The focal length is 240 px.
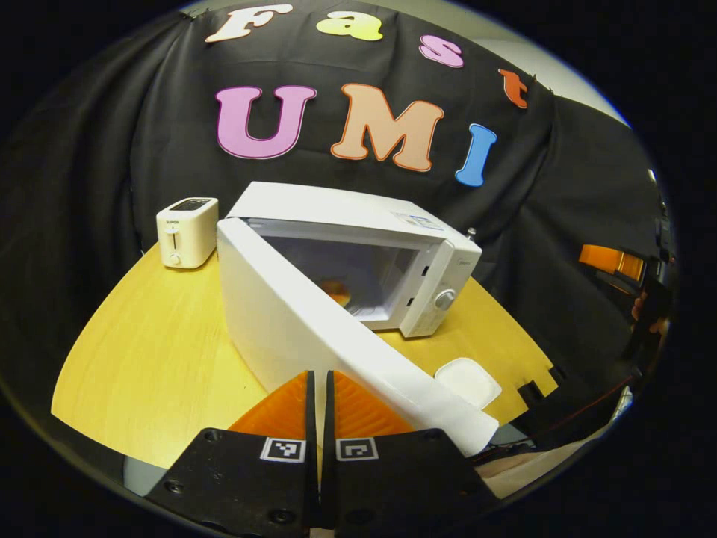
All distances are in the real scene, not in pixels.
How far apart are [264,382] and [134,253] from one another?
2.500 ft

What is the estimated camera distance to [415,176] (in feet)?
2.406

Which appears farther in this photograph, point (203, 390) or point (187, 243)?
point (187, 243)

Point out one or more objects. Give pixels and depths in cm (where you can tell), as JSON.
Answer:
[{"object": "microwave", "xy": [359, 247]}, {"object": "yellow wooden table", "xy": [158, 359], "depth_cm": 25.6}]

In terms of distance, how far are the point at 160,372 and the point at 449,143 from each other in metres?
1.026

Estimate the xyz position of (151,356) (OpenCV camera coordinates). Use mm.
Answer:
(-331, 165, 252)

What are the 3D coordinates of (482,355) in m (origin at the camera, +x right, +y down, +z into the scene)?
(0.297, 0.220, 0.467)

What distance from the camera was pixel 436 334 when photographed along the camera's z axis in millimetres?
504

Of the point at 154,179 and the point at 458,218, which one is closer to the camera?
the point at 154,179

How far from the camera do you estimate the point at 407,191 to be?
0.761 m

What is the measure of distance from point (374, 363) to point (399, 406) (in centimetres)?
3.3

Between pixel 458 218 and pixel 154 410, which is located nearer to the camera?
pixel 154 410

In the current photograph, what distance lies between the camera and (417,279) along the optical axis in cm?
41.5

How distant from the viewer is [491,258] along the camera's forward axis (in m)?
0.979

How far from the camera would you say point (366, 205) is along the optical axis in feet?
1.366

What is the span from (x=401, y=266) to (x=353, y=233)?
0.157m

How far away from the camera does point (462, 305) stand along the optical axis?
24.91 inches

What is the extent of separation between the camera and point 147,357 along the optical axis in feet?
0.810
